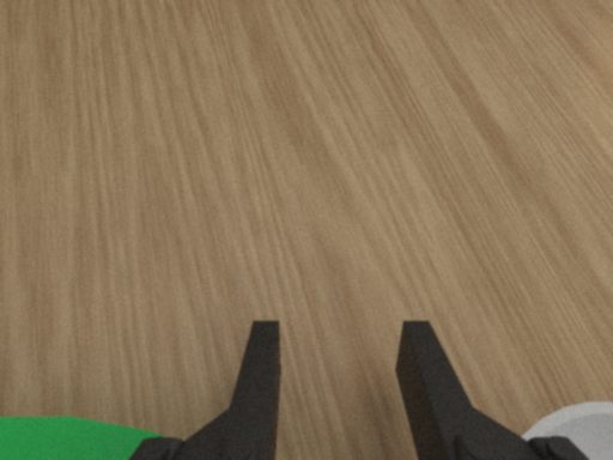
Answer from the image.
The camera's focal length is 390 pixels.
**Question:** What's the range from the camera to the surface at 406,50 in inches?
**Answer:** 8.0 in

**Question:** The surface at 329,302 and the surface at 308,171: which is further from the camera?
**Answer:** The surface at 308,171

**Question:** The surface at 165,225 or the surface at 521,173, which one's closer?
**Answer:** The surface at 165,225

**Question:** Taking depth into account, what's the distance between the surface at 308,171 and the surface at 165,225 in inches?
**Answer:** 2.3 in

